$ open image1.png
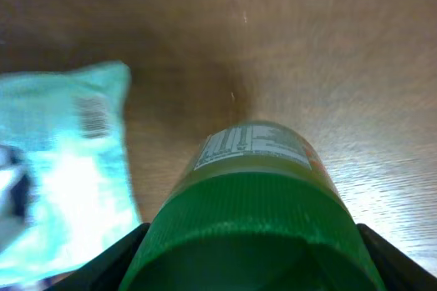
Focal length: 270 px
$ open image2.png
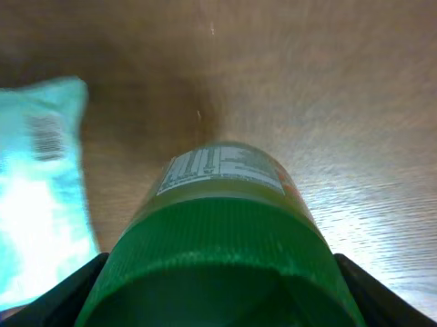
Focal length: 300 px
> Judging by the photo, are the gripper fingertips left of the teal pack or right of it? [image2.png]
right
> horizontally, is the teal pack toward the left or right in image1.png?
left
